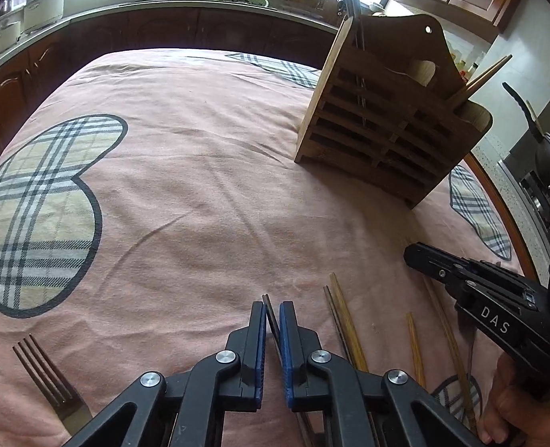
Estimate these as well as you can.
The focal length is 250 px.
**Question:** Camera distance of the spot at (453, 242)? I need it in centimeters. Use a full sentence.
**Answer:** The distance from the camera to the spot at (453, 242) is 23.5cm.

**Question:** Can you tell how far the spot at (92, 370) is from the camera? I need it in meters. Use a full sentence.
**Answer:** Relative to the camera, the spot at (92, 370) sits at a depth of 0.084m.

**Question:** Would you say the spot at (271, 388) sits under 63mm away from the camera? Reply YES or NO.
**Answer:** NO

